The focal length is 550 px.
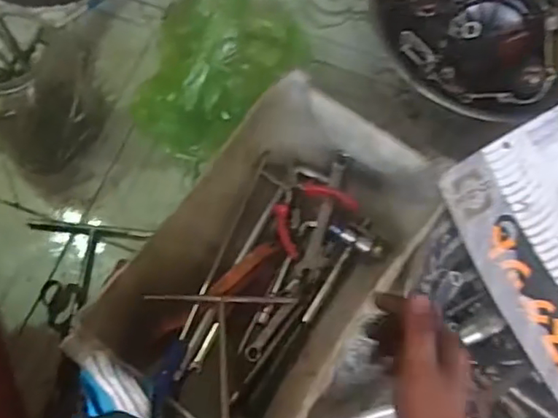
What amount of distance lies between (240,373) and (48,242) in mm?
319

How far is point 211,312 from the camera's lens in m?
0.70

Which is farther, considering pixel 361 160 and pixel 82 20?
pixel 82 20

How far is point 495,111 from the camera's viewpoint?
0.83m

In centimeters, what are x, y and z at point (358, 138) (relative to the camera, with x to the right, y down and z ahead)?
(10.5, -9.4, 74.3)

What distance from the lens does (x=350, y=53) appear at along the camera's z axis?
88.6cm

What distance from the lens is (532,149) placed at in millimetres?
717

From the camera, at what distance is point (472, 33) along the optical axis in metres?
0.88

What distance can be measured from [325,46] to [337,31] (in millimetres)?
40

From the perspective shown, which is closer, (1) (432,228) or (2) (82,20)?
(1) (432,228)

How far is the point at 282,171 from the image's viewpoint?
2.583 feet

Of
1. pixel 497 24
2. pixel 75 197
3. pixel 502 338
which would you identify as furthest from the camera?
pixel 497 24

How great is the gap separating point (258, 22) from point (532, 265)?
1.781ft

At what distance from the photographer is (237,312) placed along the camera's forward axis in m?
0.71

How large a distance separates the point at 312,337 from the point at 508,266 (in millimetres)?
255

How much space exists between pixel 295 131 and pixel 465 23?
325 millimetres

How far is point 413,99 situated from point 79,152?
1.698 ft

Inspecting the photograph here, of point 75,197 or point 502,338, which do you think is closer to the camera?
point 502,338

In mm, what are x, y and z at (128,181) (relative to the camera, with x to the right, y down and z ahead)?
(-222, -40, 794)

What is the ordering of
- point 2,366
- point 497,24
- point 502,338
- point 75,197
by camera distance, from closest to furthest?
1. point 2,366
2. point 502,338
3. point 75,197
4. point 497,24

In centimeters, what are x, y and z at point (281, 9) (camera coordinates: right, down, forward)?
(0.2, -32.9, 91.6)

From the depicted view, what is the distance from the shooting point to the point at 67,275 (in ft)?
2.39

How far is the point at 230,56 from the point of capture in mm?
697
